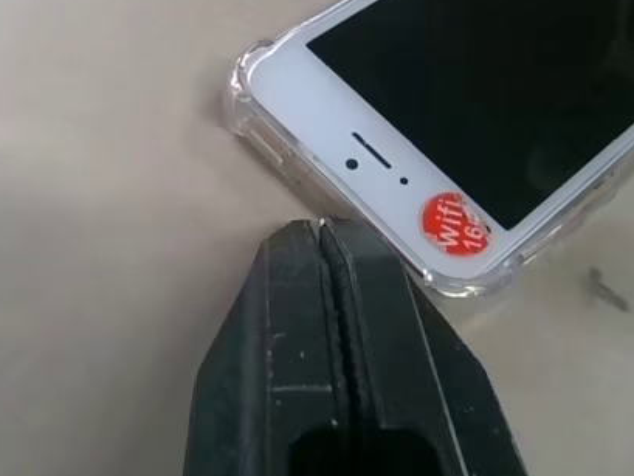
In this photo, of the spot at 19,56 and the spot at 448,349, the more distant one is the spot at 19,56.
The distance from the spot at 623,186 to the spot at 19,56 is 11.5 centimeters.
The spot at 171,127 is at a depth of 10.9 centimeters.
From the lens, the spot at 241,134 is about 11.0 centimeters away.
